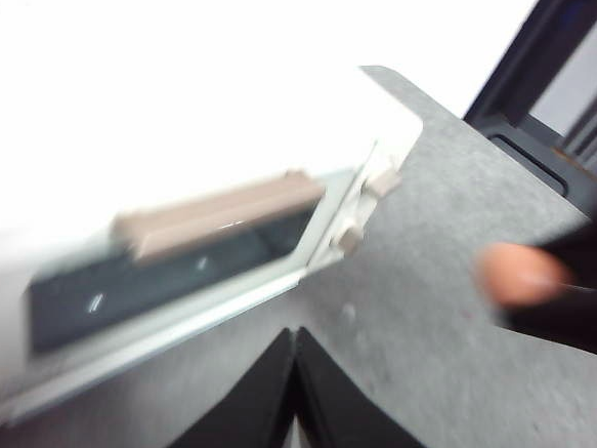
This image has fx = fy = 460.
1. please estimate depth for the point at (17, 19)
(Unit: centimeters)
Depth: 31.2 cm.
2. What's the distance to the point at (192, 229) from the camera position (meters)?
Maybe 0.246 m.
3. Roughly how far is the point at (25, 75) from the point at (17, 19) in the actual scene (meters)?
Close to 0.073 m.
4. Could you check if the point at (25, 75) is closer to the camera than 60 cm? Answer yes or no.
yes
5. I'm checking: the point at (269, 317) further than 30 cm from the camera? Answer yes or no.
yes
